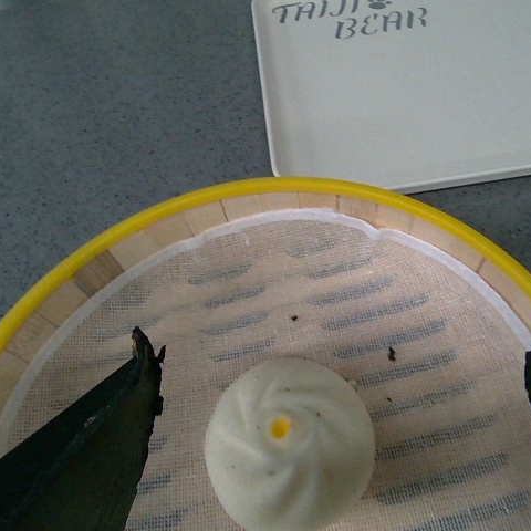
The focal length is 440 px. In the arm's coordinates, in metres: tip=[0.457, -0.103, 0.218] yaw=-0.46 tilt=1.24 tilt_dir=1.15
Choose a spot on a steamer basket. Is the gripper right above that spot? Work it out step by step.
Steamer basket: pixel (228, 271)
Spot straight below the gripper: (340, 438)
Offset right in the image ≈ -0.047 m
Offset up in the image ≈ 0.084 m
Image right, in the arm's axes = (cos(yaw), sin(yaw)) = (cos(-0.46), sin(-0.46)) = (0.896, -0.444)
Image up, in the arm's axes = (-sin(yaw), cos(yaw)) = (0.444, 0.896)
Move = offset right * image right + offset up * image up = -0.047 * (0.896, -0.444) + 0.084 * (0.444, 0.896) = (-0.005, 0.096) m
New position = tip + move = (0.457, -0.103) + (-0.005, 0.096) = (0.452, -0.007) m
Distance to move = sqrt((-0.005)^2 + 0.096^2) = 0.096 m
Lined up (within 0.02 m)? 0.096 >= 0.02, so no
